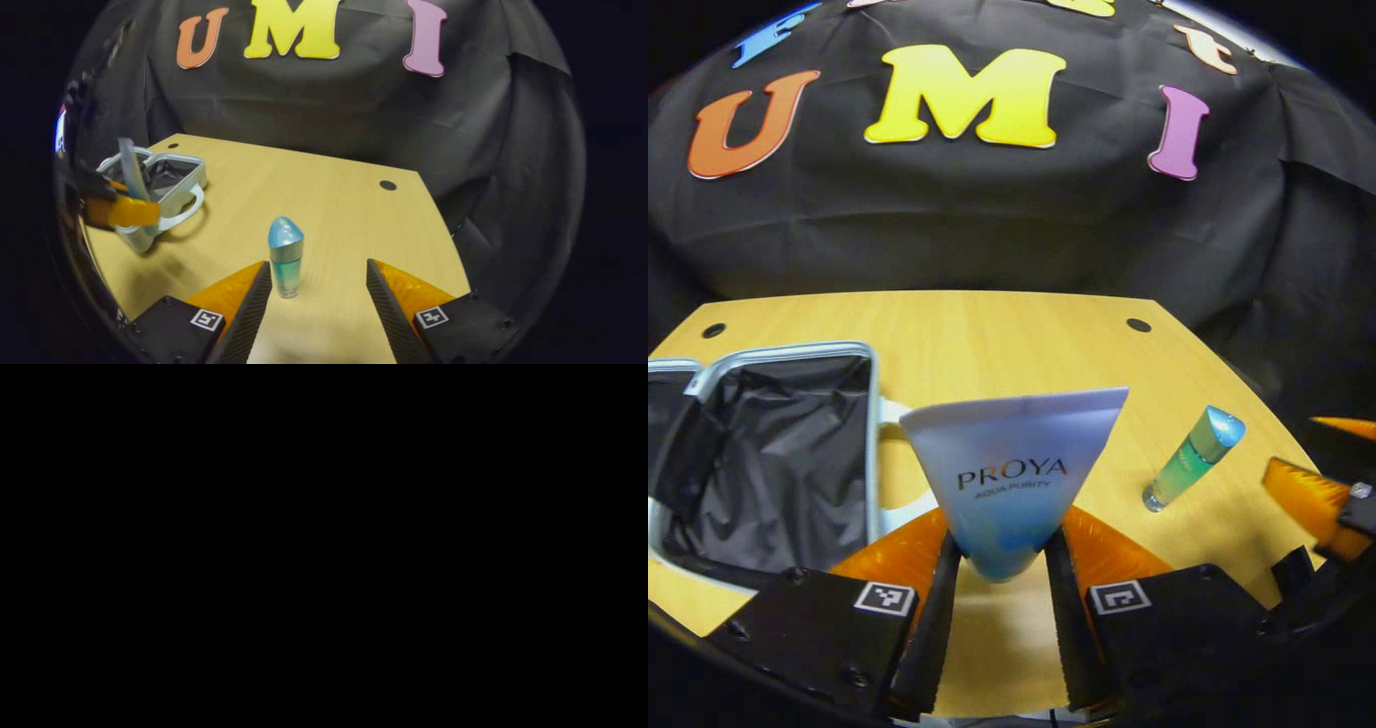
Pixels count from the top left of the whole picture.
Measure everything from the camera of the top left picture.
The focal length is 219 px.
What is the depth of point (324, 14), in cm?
55.1
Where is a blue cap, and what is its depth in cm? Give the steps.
Pixel: (286, 235)
Edges: (268, 239), (304, 239)
Size in pixels = 304 - 268 = 36 px
True size ≈ 3.7 cm
Depth = focal length * true size / size in pixels = 219 * 3.7 / 36 = 22.5 cm
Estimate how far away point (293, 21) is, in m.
0.58
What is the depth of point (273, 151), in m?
0.78
